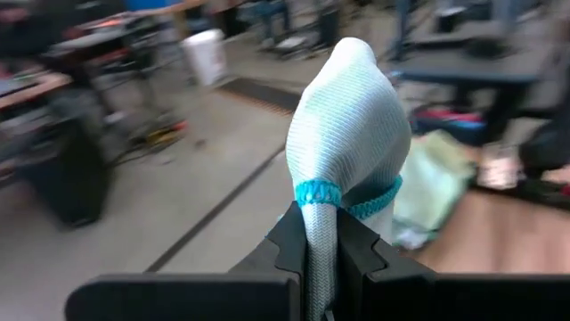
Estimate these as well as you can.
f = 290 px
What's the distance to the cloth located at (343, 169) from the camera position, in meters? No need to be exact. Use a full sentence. The distance from the camera to the cloth located at (343, 169) is 0.09 meters.
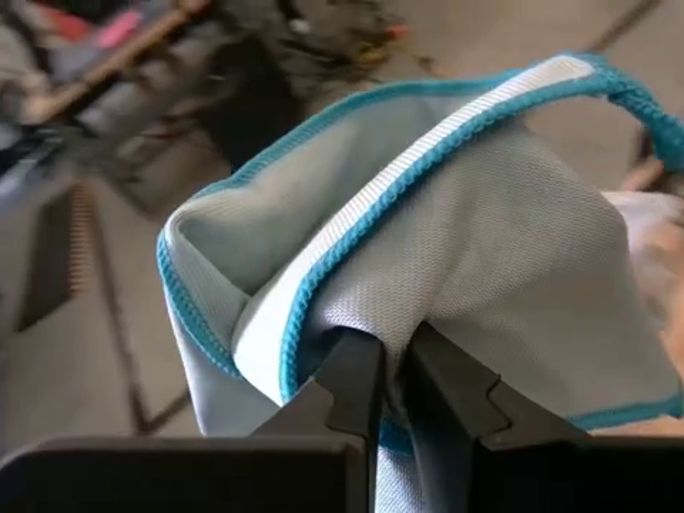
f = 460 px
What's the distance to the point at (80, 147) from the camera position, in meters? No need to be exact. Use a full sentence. The distance from the camera to the point at (80, 147) is 2.50 meters.
